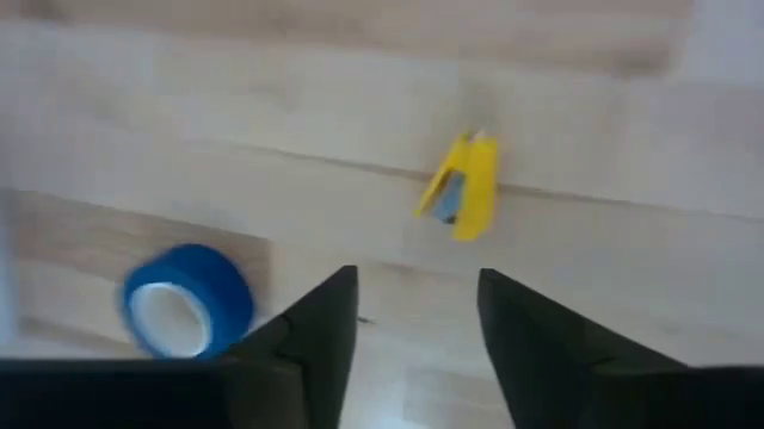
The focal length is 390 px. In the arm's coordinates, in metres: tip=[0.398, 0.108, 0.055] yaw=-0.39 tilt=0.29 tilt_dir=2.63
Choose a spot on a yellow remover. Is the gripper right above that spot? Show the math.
Yellow remover: pixel (462, 187)
Spot straight below the gripper: (448, 219)
Error right in the picture ≈ 0.005 m
Error up in the picture ≈ 0.015 m
Picture right, in the arm's axes = (cos(yaw), sin(yaw)) = (cos(-0.39), sin(-0.39)) = (0.925, -0.380)
Picture up, in the arm's axes = (-sin(yaw), cos(yaw)) = (0.380, 0.925)
Move = error right × picture right + error up × picture up = 0.005 × (0.925, -0.380) + 0.015 × (0.380, 0.925) = (0.010, 0.012) m
New position = tip + move = (0.398, 0.108) + (0.010, 0.012) = (0.408, 0.120) m
Length of the move = √(0.010² + 0.012²) = 0.016 m
Lined up (within 0.02 m)? 0.016 < 0.02, so yes
